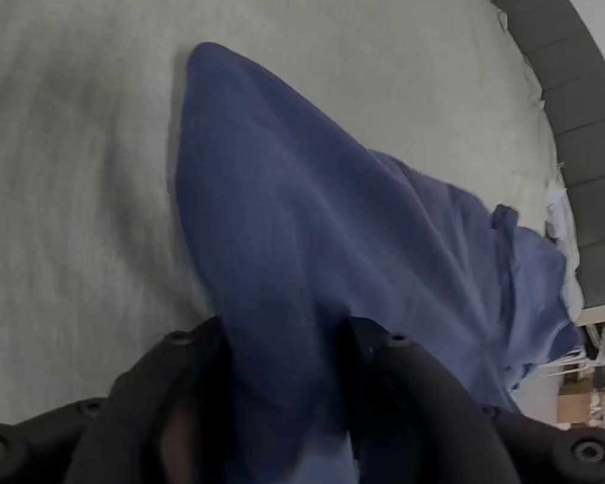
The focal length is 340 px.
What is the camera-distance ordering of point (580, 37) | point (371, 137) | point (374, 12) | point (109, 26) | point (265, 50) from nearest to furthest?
point (109, 26)
point (265, 50)
point (371, 137)
point (374, 12)
point (580, 37)

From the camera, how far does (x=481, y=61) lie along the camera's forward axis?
45.5cm

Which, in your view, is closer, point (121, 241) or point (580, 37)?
point (121, 241)

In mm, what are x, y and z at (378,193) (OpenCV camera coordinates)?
(36, -22, 156)

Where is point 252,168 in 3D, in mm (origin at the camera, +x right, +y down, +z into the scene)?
(-17, -25, 113)

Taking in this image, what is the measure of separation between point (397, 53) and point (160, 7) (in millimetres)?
197

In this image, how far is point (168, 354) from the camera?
8.4cm

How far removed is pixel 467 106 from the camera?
1.115 feet

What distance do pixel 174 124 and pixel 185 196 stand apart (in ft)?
0.083

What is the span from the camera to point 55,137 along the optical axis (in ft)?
0.255

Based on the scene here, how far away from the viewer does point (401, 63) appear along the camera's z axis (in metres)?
0.237

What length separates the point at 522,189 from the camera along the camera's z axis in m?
0.471

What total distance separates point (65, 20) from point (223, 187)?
80mm

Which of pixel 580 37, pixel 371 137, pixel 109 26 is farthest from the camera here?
pixel 580 37

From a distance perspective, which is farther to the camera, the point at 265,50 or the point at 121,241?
the point at 265,50

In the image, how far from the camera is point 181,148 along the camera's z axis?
107mm

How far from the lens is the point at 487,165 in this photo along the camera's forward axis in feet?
1.154

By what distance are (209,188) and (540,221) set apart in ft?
2.191

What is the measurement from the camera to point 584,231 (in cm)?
69.1

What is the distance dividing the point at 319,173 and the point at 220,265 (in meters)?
0.058

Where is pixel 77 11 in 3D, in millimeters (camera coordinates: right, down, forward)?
(-77, -73, 79)

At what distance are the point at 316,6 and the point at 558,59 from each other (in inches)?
41.61

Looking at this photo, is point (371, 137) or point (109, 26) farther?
point (371, 137)
